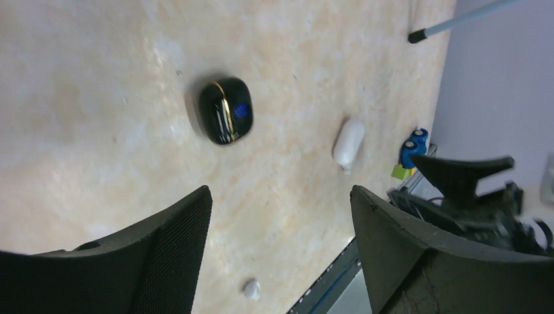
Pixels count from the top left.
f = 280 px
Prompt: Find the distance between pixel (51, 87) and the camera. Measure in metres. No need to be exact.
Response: It's about 0.16 metres away.

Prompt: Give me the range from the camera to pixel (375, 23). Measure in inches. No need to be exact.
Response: I'd say 15 inches.

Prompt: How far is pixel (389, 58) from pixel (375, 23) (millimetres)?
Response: About 77 millimetres, straight-line.

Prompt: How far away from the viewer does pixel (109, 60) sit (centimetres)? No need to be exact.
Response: 17 centimetres from the camera.

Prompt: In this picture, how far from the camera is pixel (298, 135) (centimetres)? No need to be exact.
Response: About 33 centimetres.

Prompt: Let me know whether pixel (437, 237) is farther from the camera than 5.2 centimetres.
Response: Yes.

